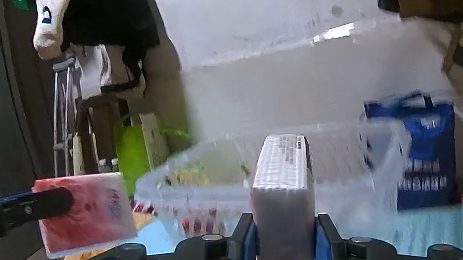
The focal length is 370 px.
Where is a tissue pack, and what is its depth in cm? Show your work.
Pixel: (282, 200)
Edges: (252, 211), (314, 211)
Size in pixels = 314 - 252 = 62 px
True size ≈ 2.0 cm
Distance = focal length · true size / size in pixels = 370 · 2.0 / 62 = 11.9 cm
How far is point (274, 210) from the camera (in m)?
0.117
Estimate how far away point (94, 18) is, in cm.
106.3
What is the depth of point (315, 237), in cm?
11.9
